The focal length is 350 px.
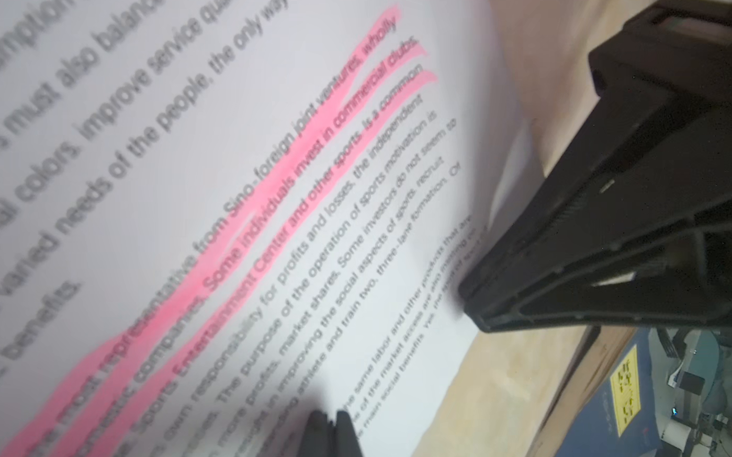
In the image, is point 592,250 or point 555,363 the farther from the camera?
point 555,363

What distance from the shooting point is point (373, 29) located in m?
0.081

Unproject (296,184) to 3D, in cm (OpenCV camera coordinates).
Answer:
(-1.5, -0.9, 7.5)

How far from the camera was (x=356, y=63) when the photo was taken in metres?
0.080

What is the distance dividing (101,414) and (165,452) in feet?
0.050

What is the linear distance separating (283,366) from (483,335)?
10.4 centimetres

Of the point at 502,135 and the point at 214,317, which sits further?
the point at 502,135

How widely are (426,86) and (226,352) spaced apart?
0.261ft

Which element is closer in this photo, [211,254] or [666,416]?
[211,254]

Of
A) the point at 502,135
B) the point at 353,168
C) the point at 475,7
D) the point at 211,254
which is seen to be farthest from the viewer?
the point at 502,135

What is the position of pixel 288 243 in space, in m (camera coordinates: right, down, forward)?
(-0.017, 0.003, 0.076)

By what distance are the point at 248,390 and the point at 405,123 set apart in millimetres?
72

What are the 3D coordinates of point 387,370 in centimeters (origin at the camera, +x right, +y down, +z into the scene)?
(0.6, 4.1, 10.9)

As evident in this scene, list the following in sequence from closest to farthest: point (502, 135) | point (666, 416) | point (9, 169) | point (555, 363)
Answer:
point (9, 169) < point (502, 135) < point (555, 363) < point (666, 416)

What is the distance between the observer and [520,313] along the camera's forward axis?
4.86 inches

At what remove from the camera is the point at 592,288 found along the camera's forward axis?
0.125m

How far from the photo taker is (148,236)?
0.056m

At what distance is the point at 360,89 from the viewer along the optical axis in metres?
0.082

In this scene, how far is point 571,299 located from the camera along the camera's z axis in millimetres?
125

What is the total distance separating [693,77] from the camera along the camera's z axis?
0.331 ft

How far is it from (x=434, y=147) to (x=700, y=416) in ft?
2.933

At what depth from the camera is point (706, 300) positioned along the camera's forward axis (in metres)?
0.114

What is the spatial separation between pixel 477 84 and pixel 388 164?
1.74 inches
